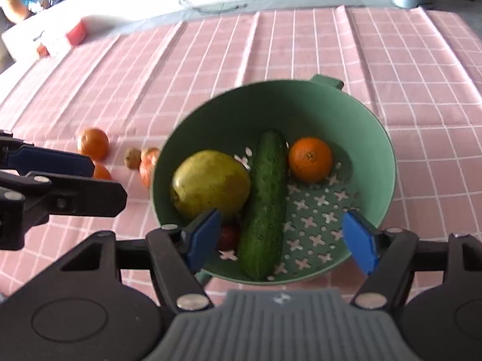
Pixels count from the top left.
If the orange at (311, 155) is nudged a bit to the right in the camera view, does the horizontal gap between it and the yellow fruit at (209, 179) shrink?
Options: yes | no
no
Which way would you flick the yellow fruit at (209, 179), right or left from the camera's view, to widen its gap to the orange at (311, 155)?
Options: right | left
left
